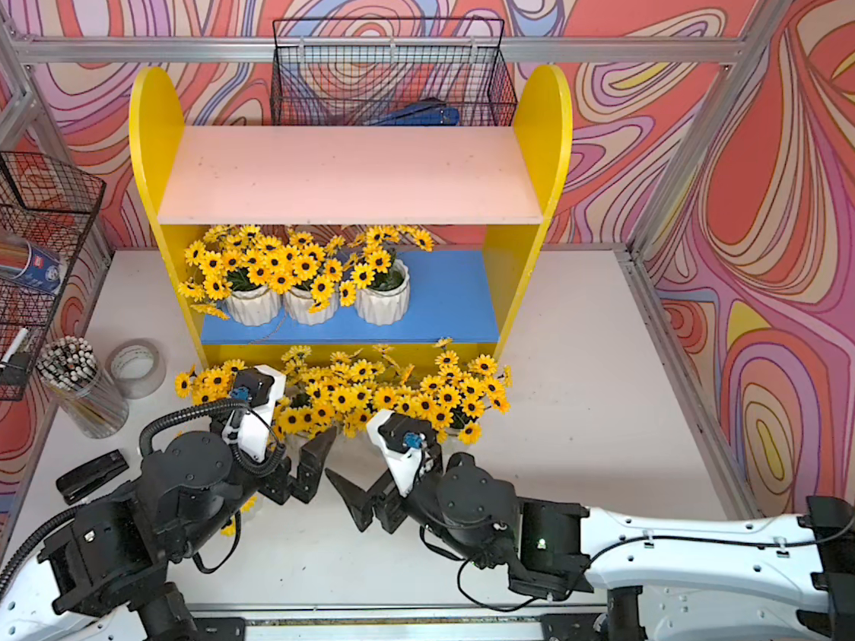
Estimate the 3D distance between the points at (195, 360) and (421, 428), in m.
0.444
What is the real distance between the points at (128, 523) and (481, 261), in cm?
70.8
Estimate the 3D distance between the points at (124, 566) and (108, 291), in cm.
81.4
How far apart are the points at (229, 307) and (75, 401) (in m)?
0.272
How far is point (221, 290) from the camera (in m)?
0.794
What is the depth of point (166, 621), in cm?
65.2
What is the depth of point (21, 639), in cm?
43.8
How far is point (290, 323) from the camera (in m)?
0.921
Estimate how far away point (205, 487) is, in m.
0.459
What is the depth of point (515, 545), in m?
0.526
